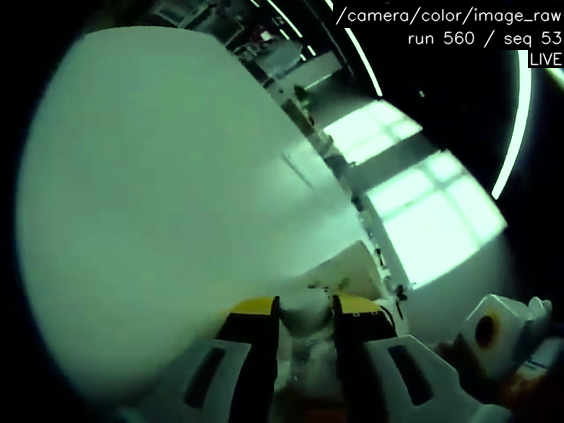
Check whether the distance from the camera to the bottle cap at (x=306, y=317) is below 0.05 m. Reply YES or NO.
NO

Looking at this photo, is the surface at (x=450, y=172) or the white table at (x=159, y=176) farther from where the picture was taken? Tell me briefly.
I think the surface at (x=450, y=172).

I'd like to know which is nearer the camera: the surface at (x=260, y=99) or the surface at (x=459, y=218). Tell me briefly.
The surface at (x=260, y=99) is nearer.

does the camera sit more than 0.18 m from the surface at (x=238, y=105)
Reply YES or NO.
YES

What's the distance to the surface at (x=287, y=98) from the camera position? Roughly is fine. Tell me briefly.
2.6 m or so.

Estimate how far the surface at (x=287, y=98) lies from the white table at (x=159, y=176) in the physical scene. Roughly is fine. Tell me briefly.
3.1 m

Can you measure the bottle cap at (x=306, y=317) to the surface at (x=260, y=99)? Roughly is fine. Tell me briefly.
Around 0.6 m.

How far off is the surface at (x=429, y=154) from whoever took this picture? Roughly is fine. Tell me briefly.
It's roughly 2.5 m from the lens.

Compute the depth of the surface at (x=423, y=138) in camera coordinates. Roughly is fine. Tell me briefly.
About 2.7 m from the camera.

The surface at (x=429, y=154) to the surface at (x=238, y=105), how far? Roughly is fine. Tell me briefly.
roughly 3.4 m

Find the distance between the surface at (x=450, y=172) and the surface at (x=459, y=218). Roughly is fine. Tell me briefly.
It's about 0.8 m.

